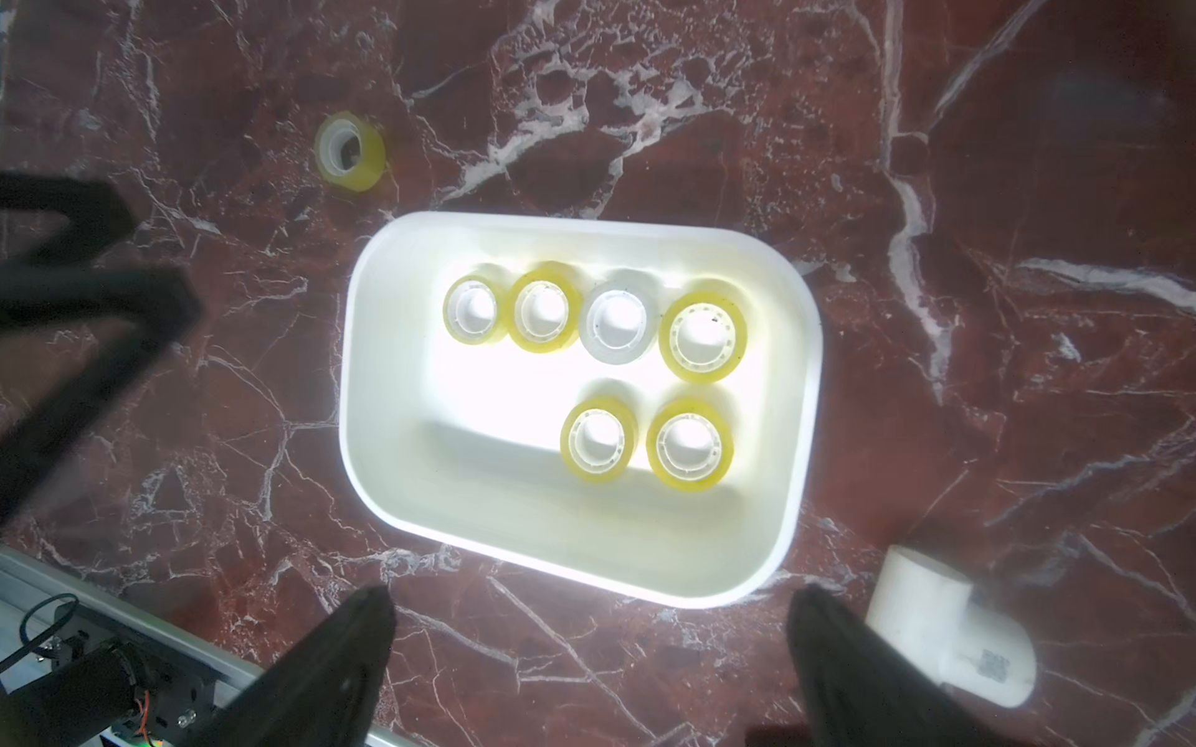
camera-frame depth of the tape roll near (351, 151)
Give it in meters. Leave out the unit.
0.311

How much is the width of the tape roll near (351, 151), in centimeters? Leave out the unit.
5.1

